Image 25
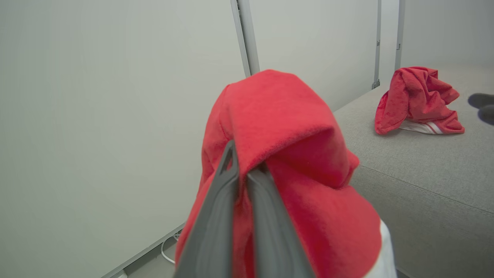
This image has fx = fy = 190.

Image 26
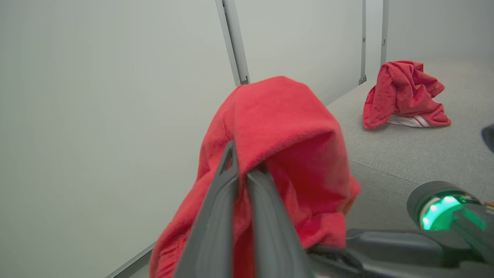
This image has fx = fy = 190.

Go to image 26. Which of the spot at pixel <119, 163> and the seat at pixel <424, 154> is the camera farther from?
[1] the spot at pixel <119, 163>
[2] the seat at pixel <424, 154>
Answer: 1
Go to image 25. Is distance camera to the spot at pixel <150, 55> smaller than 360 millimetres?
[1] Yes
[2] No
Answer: 2
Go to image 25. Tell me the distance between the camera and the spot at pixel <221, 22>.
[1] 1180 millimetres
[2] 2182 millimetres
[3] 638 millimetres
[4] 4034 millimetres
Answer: 3
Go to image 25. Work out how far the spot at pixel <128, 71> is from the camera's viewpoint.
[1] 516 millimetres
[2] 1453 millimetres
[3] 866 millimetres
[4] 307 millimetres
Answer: 1
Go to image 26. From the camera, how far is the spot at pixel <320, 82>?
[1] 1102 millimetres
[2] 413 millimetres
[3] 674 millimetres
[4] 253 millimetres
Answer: 1
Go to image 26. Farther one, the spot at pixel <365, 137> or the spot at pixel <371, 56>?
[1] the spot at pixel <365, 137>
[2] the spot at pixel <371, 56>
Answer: 2
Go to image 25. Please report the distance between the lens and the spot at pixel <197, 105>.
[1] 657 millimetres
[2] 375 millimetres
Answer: 1
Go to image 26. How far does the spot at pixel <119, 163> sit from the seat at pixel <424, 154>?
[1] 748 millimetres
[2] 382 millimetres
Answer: 1
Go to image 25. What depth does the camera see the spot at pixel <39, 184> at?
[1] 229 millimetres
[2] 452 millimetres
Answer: 2
